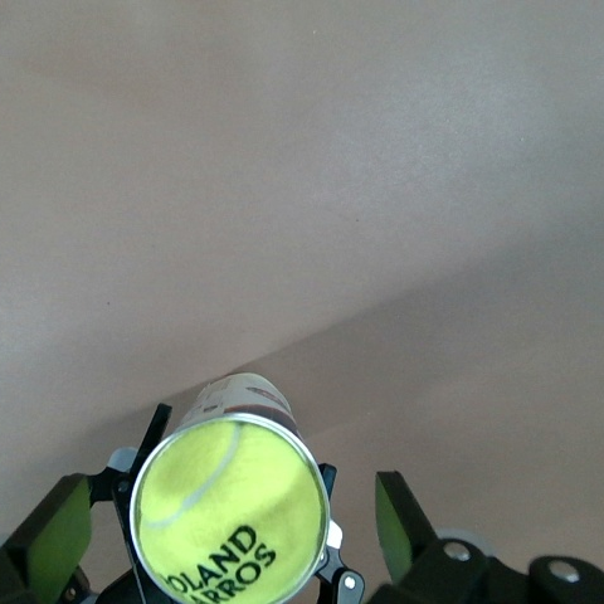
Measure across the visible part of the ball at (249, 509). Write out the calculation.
Actual size ≈ 6.8 cm
Endpoints: (131, 509), (329, 509)
Apparent size = 329 - 131 = 198 px
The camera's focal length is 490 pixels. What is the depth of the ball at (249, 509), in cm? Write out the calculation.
Distance = focal length × actual size / apparent size = 490 × 6.8 / 198 = 16.8 cm
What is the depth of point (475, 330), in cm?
38.9
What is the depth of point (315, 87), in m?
0.370
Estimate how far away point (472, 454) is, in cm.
39.9
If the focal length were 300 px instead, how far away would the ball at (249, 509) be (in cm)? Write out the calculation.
Distance = focal length × actual size / apparent size = 300 × 6.8 / 198 = 10.3 cm
